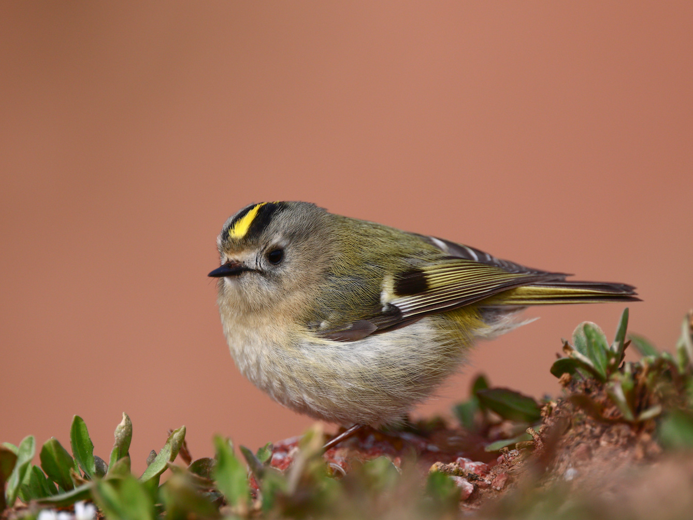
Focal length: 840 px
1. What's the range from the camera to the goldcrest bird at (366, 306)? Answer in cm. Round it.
The depth of the goldcrest bird at (366, 306) is 17 cm.
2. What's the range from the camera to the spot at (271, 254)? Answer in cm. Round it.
The depth of the spot at (271, 254) is 17 cm.
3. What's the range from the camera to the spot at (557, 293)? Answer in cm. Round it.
The depth of the spot at (557, 293) is 17 cm.
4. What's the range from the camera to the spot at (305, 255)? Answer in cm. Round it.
The depth of the spot at (305, 255) is 17 cm.
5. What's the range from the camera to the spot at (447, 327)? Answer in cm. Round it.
The depth of the spot at (447, 327) is 16 cm.
